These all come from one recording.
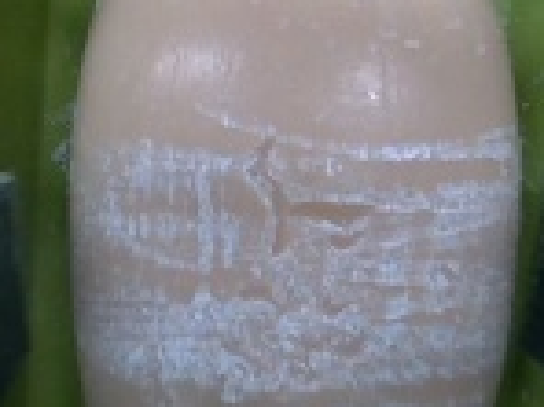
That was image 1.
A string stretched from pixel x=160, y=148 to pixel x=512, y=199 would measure 3.6 cm.
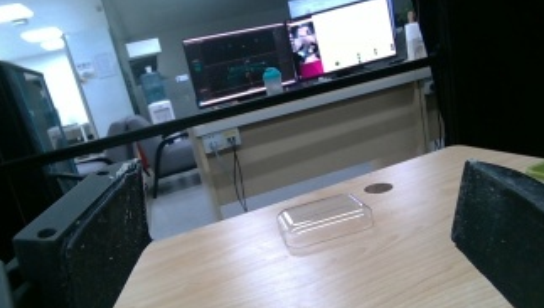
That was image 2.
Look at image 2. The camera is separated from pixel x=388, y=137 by 168.3 cm.
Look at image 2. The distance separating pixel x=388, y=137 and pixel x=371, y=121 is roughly 11.3 cm.
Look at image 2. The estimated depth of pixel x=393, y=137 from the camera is 168.8 cm.
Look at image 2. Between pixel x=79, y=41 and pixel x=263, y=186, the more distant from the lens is pixel x=79, y=41.
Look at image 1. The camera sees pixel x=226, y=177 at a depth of 7.4 cm.
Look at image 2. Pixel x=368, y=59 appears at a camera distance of 187.3 cm.
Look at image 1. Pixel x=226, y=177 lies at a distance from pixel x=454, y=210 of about 2.2 cm.
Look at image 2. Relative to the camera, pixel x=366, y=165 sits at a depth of 168.6 cm.
